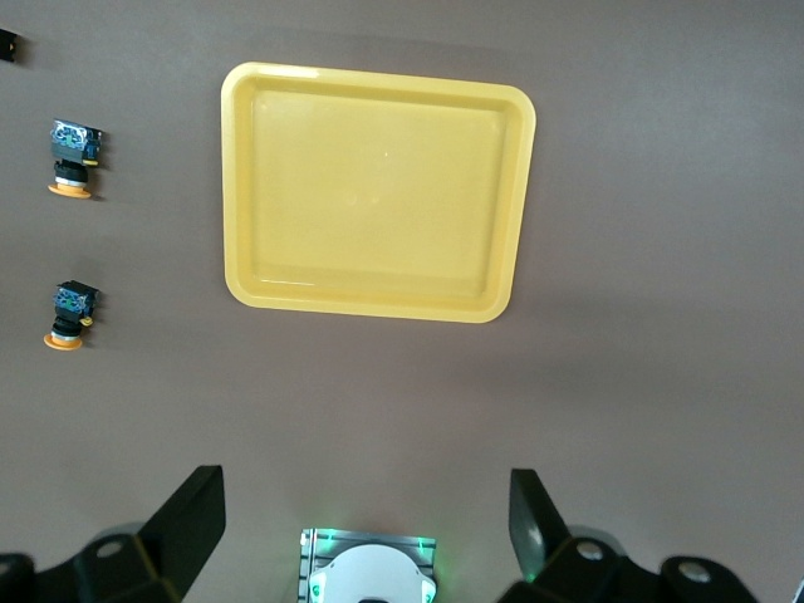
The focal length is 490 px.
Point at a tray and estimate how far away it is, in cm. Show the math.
Location: (374, 185)
Edge pixels: (223, 182), (523, 204)
Span in pixels = sqrt((523 - 223)^2 + (204 - 182)^2) = 301 px
Actual span ≈ 33.4 cm
Depth = focal length * actual span / span in pixels = 490 * 33.4 / 301 = 54.4 cm
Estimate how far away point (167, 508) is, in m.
0.122
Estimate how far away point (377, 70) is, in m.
0.527
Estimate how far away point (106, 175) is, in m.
0.554
